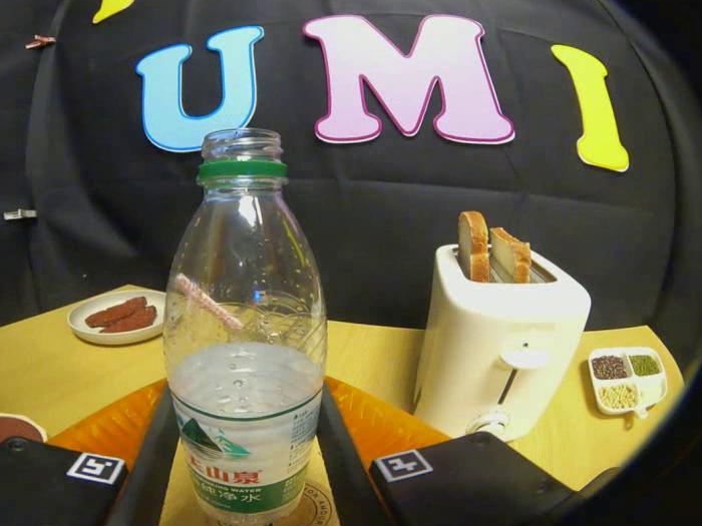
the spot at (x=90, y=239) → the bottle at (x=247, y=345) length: 87 centimetres
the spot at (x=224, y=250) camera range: 9 centimetres
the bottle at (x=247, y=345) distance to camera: 9 centimetres
